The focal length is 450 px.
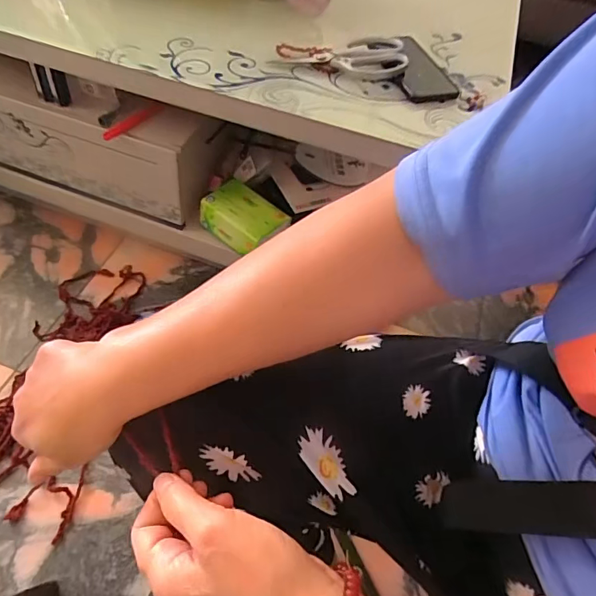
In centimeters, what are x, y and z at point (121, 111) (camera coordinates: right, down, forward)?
(-33.5, -34.7, 81.8)

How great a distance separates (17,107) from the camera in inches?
31.97

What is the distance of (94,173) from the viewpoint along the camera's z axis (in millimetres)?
864

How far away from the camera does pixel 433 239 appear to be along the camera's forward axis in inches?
10.13

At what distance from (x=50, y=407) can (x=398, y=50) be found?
2.316ft

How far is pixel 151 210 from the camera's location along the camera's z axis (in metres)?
0.889

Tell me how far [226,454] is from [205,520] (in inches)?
3.12

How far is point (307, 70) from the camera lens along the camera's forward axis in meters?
0.704

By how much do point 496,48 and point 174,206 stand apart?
1.147 metres

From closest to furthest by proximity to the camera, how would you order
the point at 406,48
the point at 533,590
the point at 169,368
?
the point at 169,368 < the point at 533,590 < the point at 406,48

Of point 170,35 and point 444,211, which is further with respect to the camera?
point 170,35

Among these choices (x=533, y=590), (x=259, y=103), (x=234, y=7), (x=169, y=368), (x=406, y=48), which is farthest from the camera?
(x=234, y=7)

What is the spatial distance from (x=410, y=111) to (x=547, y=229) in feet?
1.656

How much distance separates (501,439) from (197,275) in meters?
0.763

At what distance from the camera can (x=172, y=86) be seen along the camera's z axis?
2.141 ft

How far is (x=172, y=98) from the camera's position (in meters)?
0.671

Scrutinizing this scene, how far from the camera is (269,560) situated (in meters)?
0.218

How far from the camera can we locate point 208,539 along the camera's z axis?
219 mm

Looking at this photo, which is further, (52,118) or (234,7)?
(234,7)

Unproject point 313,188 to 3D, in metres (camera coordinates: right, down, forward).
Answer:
(0.023, -0.215, 0.904)

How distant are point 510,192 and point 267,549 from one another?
0.217 meters

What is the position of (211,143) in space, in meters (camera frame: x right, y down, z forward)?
(-0.173, -0.296, 0.861)

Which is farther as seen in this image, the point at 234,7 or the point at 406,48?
the point at 234,7
